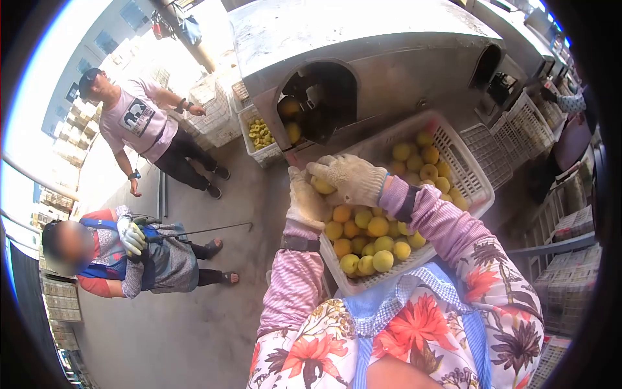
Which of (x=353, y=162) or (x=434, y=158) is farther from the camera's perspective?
(x=434, y=158)

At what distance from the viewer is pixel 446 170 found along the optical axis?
52.6 centimetres

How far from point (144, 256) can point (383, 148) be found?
1.08m

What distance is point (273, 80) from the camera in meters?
0.29

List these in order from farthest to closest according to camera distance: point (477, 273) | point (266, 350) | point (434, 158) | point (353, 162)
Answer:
point (434, 158)
point (353, 162)
point (266, 350)
point (477, 273)

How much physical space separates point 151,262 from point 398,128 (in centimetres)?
114.9

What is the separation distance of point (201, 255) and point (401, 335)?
5.625ft

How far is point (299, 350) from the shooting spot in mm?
196

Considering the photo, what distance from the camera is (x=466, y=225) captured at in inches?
9.42

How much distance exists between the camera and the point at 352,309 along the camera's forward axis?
247 millimetres

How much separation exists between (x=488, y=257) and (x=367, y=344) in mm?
199

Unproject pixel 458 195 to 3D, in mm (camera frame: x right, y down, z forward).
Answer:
(508, -4, 513)

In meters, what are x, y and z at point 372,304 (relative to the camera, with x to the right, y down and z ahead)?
(0.099, 0.158, 0.248)

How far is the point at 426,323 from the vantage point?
0.16 m

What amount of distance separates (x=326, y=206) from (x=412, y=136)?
1.389 ft

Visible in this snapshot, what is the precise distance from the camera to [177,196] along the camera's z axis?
6.109 feet

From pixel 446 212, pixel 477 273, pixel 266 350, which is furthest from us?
pixel 446 212

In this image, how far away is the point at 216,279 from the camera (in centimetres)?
146.1

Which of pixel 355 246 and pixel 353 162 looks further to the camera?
pixel 355 246

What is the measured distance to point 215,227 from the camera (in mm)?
1659

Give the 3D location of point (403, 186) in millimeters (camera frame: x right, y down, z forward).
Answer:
(168, -17, 309)

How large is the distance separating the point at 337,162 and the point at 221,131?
1787 mm

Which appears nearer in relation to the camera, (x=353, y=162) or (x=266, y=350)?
(x=266, y=350)
